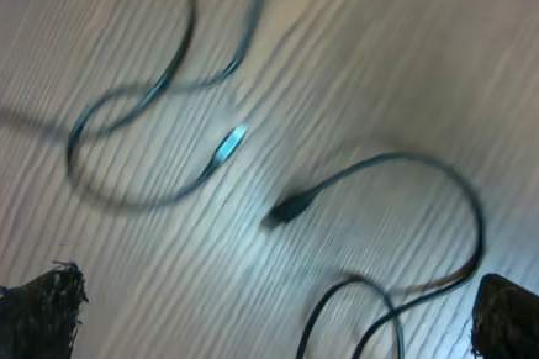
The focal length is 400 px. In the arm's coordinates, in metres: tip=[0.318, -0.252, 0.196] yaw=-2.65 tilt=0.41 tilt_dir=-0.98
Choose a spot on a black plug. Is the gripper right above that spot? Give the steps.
Black plug: at (285, 214)
Spot straight below the gripper: (294, 191)
Offset right in the picture ≈ -0.007 m
Offset up in the picture ≈ -0.017 m
Picture right, in the arm's axes = (cos(yaw), sin(yaw)) = (cos(-2.65), sin(-2.65)) = (-0.882, -0.472)
Picture up, in the arm's axes = (-sin(yaw), cos(yaw)) = (0.472, -0.882)
Move = offset right × picture right + offset up × picture up = -0.007 × (-0.882, -0.472) + (-0.017) × (0.472, -0.882) = (-0.002, 0.018) m
New position = tip + move = (0.318, -0.252) + (-0.002, 0.018) = (0.316, -0.234) m
Distance to move = √((-0.002)² + 0.018²) = 0.018 m
Lined up (within 0.02 m)? 0.018 < 0.02, so yes
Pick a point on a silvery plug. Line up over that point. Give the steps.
Silvery plug: at (230, 143)
Spot straight below the gripper: (294, 191)
Offset right in the picture ≈ -0.048 m
Offset up in the picture ≈ 0.035 m
Picture right, in the arm's axes = (cos(yaw), sin(yaw)) = (cos(-2.65), sin(-2.65)) = (-0.882, -0.472)
Picture up, in the arm's axes = (-sin(yaw), cos(yaw)) = (0.472, -0.882)
Move = offset right × picture right + offset up × picture up = -0.048 × (-0.882, -0.472) + 0.035 × (0.472, -0.882) = (0.059, -0.008) m
New position = tip + move = (0.318, -0.252) + (0.059, -0.008) = (0.377, -0.260) m
Distance to move = √(0.059² + (-0.008)²) = 0.060 m
Lined up before moving (within 0.02 m)? 0.060 ≥ 0.02, so no
